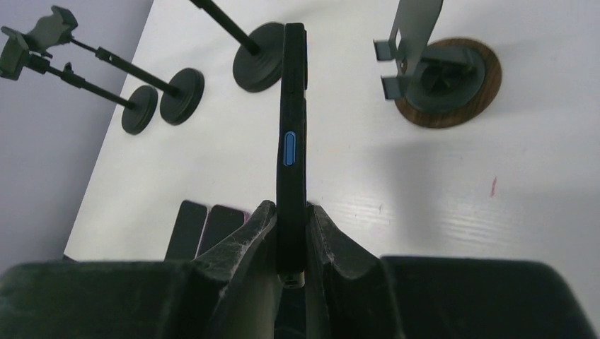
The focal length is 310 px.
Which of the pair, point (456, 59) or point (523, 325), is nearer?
point (523, 325)

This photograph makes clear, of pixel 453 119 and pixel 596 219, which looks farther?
pixel 453 119

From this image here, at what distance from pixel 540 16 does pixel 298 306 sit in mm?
343

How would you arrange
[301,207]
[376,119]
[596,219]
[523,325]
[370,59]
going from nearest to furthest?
1. [523,325]
2. [301,207]
3. [596,219]
4. [376,119]
5. [370,59]

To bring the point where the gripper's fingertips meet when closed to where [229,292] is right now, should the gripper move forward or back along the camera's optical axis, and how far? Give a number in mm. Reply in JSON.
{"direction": "back", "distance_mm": 103}

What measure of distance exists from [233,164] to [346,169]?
17.8cm

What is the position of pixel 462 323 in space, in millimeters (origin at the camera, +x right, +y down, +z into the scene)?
(16, 15, 29)

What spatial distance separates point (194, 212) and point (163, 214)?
97mm

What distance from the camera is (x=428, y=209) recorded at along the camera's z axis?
26.7 centimetres

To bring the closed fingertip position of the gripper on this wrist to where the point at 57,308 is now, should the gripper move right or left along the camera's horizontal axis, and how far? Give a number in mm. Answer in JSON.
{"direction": "left", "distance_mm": 21}

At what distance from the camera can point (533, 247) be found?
218mm

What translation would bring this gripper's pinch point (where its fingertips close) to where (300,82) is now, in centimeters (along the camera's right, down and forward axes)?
(0.4, -6.3, 0.9)

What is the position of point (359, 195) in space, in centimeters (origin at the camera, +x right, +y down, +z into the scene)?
(6.3, 2.7, 30.9)

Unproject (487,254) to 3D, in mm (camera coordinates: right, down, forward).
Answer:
(146, 67, 233)

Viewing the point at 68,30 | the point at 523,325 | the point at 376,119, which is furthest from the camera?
the point at 68,30

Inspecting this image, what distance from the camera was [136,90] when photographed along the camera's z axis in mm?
668

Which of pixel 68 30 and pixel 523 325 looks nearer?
pixel 523 325

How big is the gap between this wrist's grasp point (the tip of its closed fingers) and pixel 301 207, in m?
0.02

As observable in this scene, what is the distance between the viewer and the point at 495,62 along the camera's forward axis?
26.7cm

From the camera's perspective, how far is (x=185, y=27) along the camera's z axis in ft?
2.16

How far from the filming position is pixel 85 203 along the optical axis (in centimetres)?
68.8

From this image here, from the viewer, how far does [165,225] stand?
486 millimetres

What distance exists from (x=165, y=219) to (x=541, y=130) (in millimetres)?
490

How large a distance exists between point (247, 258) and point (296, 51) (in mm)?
128

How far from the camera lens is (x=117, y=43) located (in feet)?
2.65

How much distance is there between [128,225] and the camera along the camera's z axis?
0.55 metres

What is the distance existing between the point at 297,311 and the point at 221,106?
0.33 m
